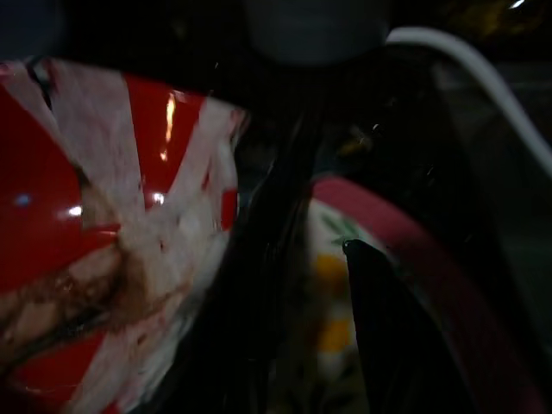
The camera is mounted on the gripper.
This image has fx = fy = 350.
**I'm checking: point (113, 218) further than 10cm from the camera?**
Yes.

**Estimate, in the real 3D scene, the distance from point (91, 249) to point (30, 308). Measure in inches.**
About 1.3in.

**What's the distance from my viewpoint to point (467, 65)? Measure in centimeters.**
About 25.6cm.

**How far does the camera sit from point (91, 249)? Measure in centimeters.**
About 15.9cm.

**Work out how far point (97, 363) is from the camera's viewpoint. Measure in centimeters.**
About 13.3cm.

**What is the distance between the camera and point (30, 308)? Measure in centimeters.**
About 14.3cm.

